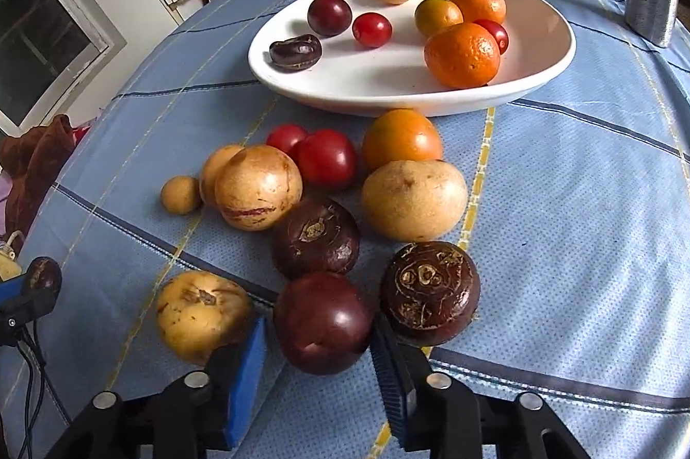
The white oval plate at (x=353, y=78) is fixed. To meet it, should the dark brown fruit at (x=430, y=285) go farther from the camera or closer to the camera? Choose one of those two.
(a) closer
(b) farther
=> (b)
Which direction on screen, down or up, brings the dark brown fruit at (x=430, y=285) to the white oval plate at (x=353, y=78)?
(a) up
(b) down
=> (a)
quick one: in the image, would the smooth dark red fruit at (x=321, y=316) go down or up to get to the white oval plate at (x=353, y=78)?
(a) down
(b) up
=> (b)
Is the orange at (x=462, y=55) a place that the white oval plate at (x=353, y=78) reaches by moving closer to the camera or farther from the camera?
(a) farther
(b) closer
=> (b)
If the smooth dark red fruit at (x=321, y=316) had to go to where the orange at (x=462, y=55) is, what would the move be in the camera's left/right, up/down and forward/back directions?
(a) left by 7.6 centimeters; up by 12.5 centimeters; forward by 3.1 centimeters
(b) right by 7.6 centimeters; up by 12.5 centimeters; forward by 3.1 centimeters
(c) left by 7.6 centimeters; down by 12.5 centimeters; forward by 3.1 centimeters
(d) right by 7.6 centimeters; down by 12.5 centimeters; forward by 3.1 centimeters
=> (b)
Based on the photo, is the smooth dark red fruit at (x=321, y=316) too wide to grip with fingers that open to 5 centimeters?
(a) No
(b) Yes
=> (a)
As the image shows it, is the white oval plate at (x=353, y=78) left or right of the orange at (x=462, y=55)?
(a) left
(b) right
=> (a)
Judging by the photo, is the dark brown fruit at (x=430, y=285) more to the left or more to the right than the smooth dark red fruit at (x=321, y=316)?
(a) left
(b) right
=> (b)
